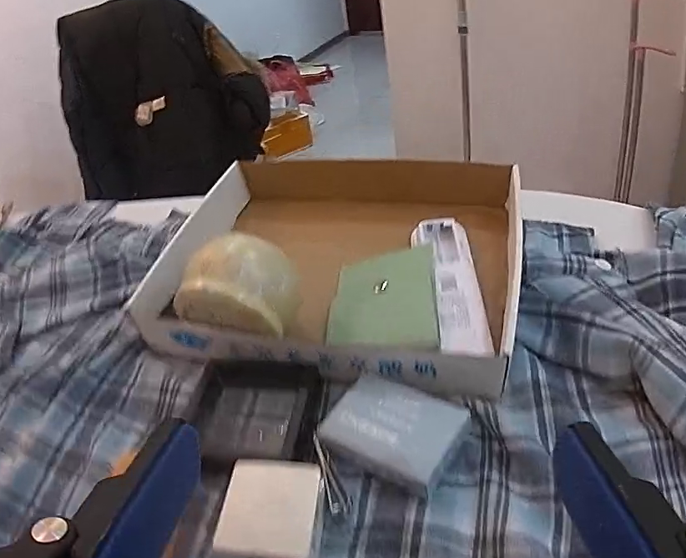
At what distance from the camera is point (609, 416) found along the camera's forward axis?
0.806ft

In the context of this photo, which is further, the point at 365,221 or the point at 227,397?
the point at 365,221

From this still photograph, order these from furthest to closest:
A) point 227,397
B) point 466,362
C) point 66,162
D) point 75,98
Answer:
point 66,162 > point 75,98 > point 227,397 > point 466,362

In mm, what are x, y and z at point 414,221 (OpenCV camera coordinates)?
(56, -45, 401)

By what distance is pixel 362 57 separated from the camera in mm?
3531

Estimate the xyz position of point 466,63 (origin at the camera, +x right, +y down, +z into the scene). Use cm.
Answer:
(36.8, -65.8, 143.6)

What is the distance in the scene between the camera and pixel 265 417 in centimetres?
28.9

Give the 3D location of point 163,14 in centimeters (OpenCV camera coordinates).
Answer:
(-52.0, -75.0, 125.9)

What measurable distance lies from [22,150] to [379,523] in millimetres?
1999

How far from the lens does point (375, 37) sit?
4.026 meters

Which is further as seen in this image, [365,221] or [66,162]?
[66,162]

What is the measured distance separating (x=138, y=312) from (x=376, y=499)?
19.6 centimetres

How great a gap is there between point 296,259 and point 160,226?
15.9 centimetres

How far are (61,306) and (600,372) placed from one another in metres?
0.411

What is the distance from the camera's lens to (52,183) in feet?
5.979

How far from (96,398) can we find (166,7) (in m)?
1.318

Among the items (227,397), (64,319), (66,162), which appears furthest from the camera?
(66,162)

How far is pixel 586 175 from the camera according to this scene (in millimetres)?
1512

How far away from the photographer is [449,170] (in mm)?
388

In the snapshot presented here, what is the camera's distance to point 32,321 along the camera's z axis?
38.2cm

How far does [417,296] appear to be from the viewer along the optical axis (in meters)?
0.312

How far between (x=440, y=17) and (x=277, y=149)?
1.072 meters

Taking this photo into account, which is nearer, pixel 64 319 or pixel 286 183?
pixel 64 319
